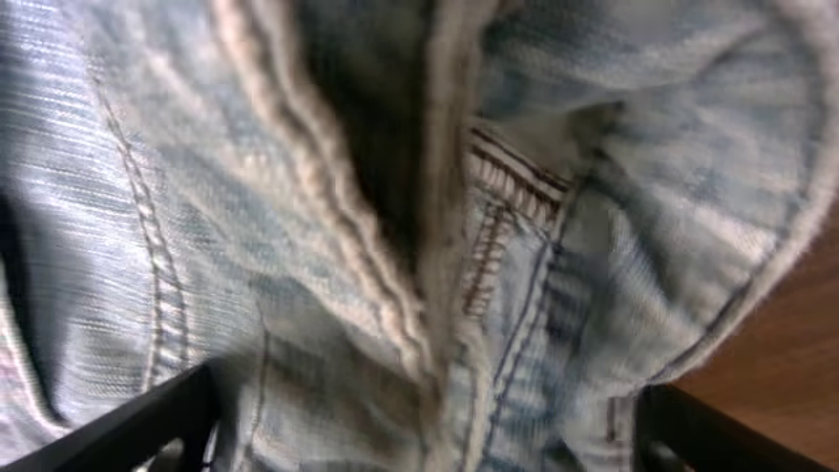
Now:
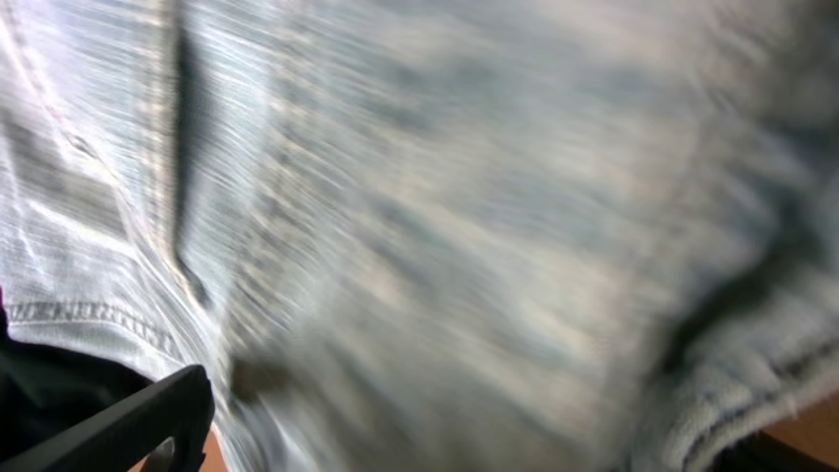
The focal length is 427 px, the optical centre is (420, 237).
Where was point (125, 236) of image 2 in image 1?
out of view
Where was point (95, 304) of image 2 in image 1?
out of view
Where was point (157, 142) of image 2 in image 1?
out of view
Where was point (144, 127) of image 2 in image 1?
out of view
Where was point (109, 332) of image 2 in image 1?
out of view
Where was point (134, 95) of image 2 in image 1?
out of view
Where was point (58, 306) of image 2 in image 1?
out of view
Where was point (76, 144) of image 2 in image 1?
out of view
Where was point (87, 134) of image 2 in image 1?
out of view
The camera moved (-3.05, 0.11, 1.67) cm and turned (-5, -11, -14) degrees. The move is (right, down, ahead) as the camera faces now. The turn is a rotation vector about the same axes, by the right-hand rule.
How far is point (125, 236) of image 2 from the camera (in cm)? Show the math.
Same point in image 1: out of view, so can't triangulate
Estimated depth ≈ 16.4 cm
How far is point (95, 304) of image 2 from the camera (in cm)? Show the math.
Same point in image 1: out of view, so can't triangulate
Estimated depth ≈ 17.9 cm
